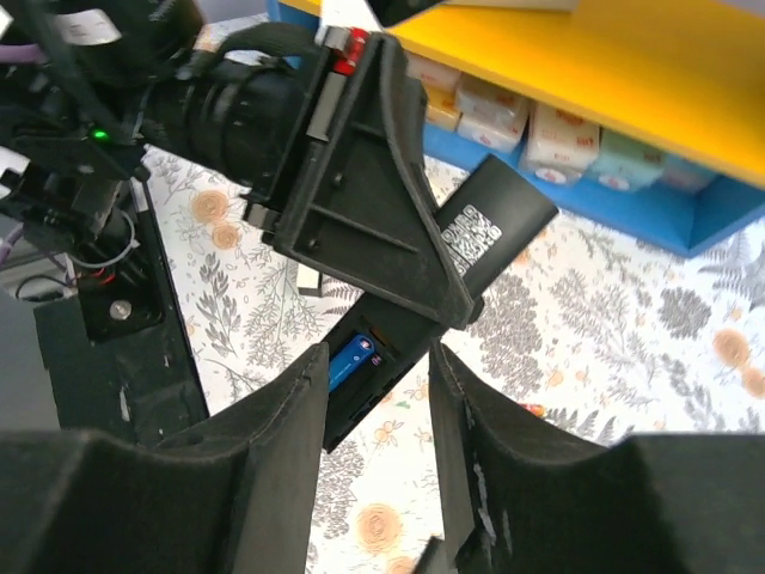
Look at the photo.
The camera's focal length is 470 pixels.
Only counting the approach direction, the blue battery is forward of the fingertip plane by 0.03 m.
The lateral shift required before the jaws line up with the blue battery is 0.01 m left.
